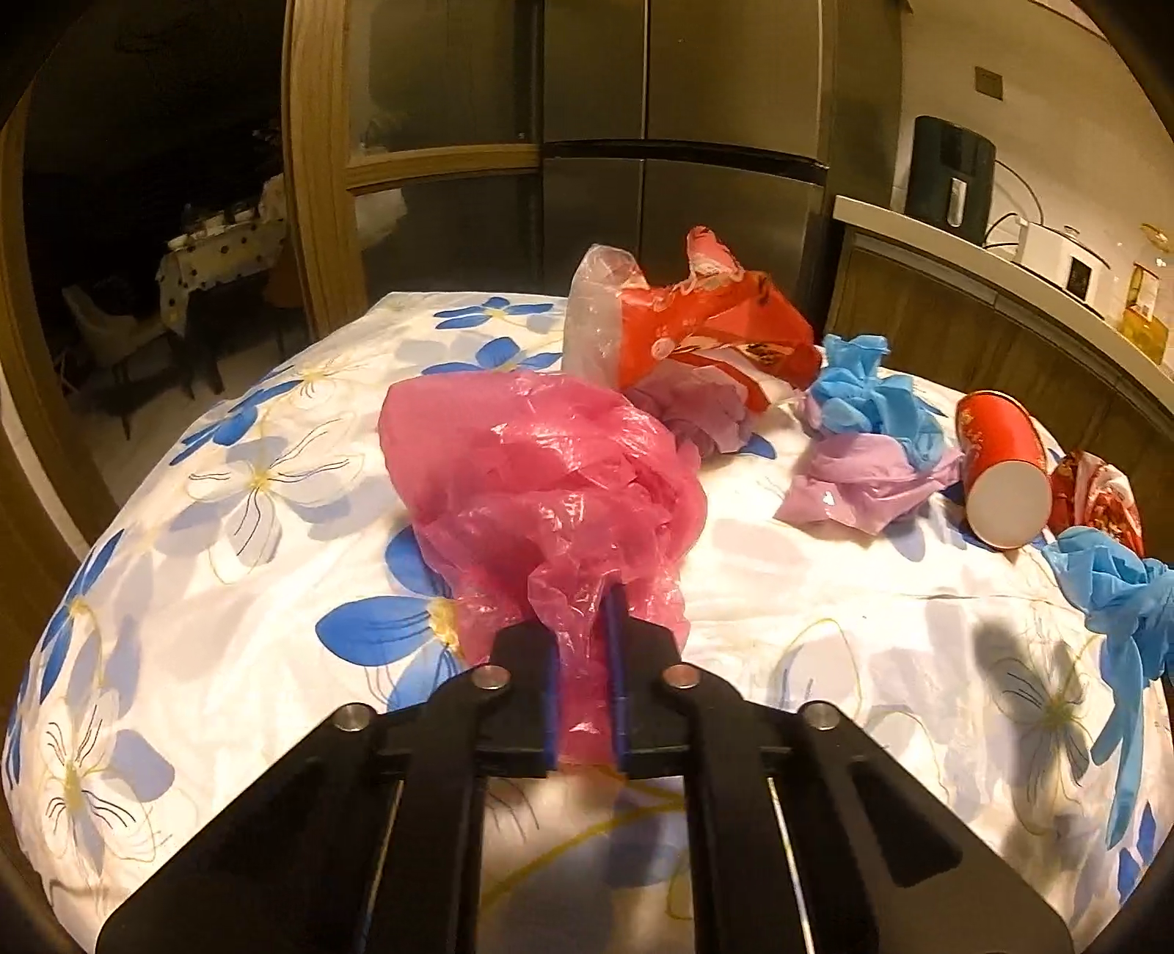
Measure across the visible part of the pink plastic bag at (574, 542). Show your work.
Physical size: about 8.0 cm
Opposite edges: (452, 592), (702, 490)
Apparent size = sqrt((702 - 452)^2 + (592 - 490)^2) = 270 px
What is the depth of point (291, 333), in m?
1.657
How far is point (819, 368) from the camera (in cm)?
20.6
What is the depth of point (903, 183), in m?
0.813
